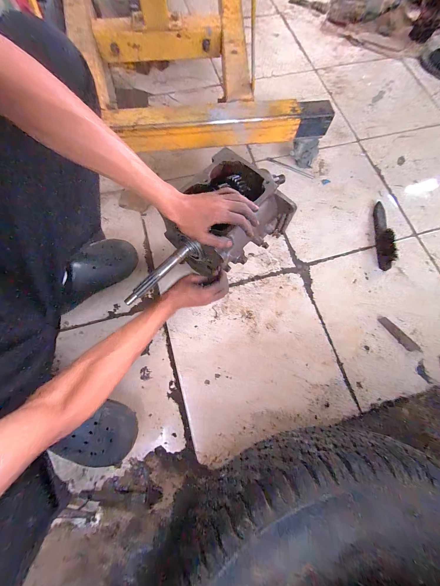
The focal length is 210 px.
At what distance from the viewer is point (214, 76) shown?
84.9 centimetres

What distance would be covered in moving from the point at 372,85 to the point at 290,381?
1.188 metres

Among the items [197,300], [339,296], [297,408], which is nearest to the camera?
[197,300]

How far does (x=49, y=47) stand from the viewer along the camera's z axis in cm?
28.4

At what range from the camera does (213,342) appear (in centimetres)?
54.9

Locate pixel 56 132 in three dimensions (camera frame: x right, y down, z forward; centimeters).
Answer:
(-19.4, -19.0, 25.4)

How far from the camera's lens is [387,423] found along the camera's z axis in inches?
20.00

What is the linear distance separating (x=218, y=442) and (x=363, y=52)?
1.565m

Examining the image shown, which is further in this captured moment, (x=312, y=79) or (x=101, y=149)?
(x=312, y=79)

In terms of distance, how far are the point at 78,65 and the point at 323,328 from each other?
685 millimetres

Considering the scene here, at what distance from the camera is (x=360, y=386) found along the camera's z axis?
1.743 feet

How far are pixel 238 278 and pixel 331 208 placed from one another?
0.391 metres

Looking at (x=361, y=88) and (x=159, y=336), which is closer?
(x=159, y=336)

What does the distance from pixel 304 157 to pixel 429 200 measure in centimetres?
44.7

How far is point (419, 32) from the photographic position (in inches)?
36.73

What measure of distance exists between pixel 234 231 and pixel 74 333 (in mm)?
474

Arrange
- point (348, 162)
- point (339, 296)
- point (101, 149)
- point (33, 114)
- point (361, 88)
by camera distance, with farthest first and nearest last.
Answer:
1. point (361, 88)
2. point (348, 162)
3. point (339, 296)
4. point (101, 149)
5. point (33, 114)

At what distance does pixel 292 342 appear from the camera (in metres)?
0.558

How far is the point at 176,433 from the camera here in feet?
1.616

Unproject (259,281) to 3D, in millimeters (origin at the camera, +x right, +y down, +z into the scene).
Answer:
(111, -32, 607)

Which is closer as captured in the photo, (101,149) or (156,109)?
(101,149)

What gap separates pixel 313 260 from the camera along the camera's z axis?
0.634 metres

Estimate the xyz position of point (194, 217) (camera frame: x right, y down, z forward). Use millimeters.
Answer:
(-43, -127, 361)
